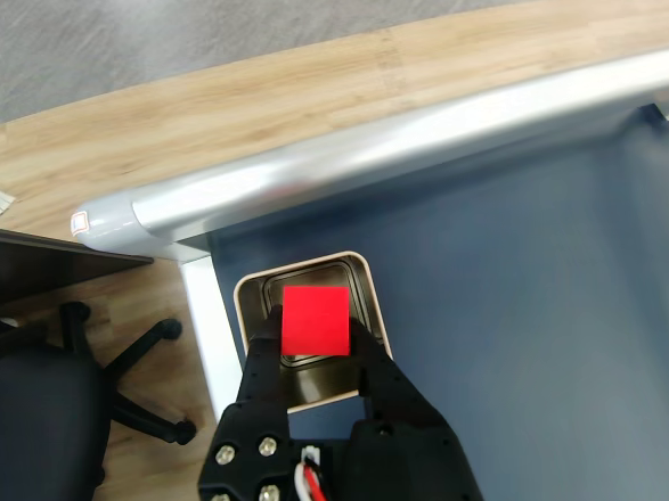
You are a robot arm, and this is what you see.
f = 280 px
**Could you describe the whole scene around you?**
I'm looking down at a dark blue surface edged by a silvery rounded rail, with a small metallic tray near its corner. My black gripper reaches in from the bottom, with a red cube at its fingers. Beyond the edge there is a wood-look floor, a grey floor area at the top and the wheeled base of a black chair at the left.

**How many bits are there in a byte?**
Eight bits.

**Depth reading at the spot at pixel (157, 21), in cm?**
Maybe 87.0cm.

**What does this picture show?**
My black gripper is at a red cube above a shallow metallic tray on a dark blue surface, with a wood-look floor and part of a black wheeled chair beyond it.

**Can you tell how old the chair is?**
No, the photo can't tell me that.

